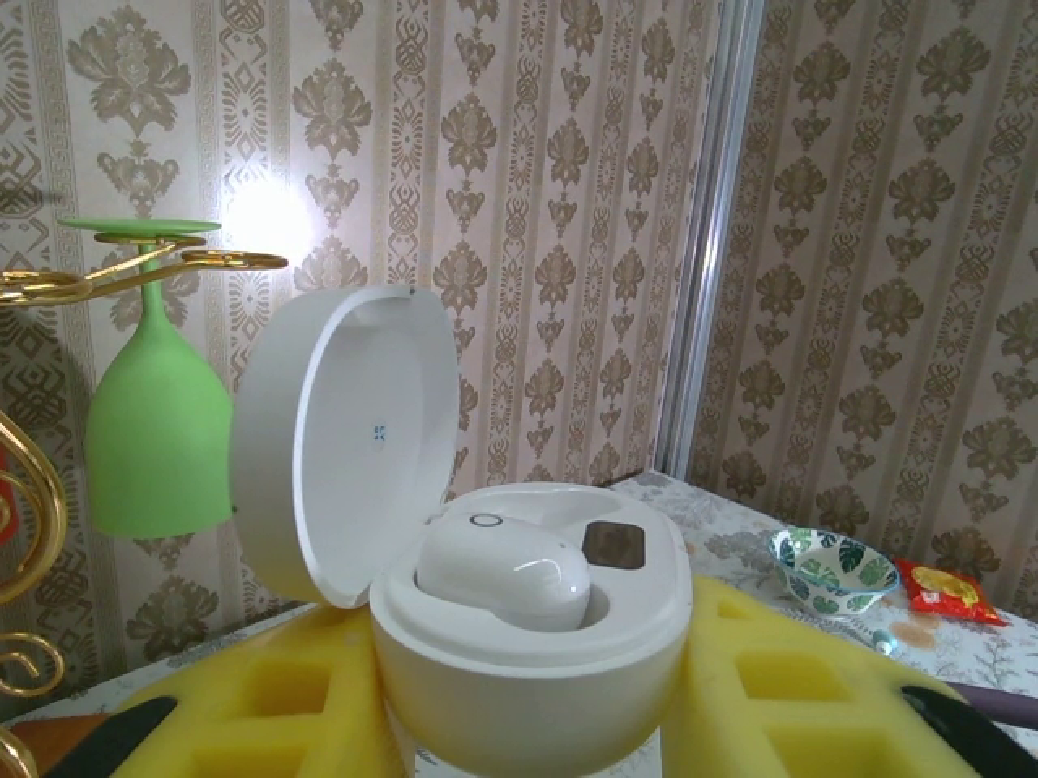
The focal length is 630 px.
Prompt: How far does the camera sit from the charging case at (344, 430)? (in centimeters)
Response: 8.6 centimeters

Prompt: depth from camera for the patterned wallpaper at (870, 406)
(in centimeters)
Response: 79.3 centimeters

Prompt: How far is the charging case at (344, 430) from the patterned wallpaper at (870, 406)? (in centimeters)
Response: 84.4 centimeters

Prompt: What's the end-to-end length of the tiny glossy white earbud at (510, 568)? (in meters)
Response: 0.020 meters

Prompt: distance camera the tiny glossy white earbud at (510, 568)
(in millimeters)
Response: 68 millimeters

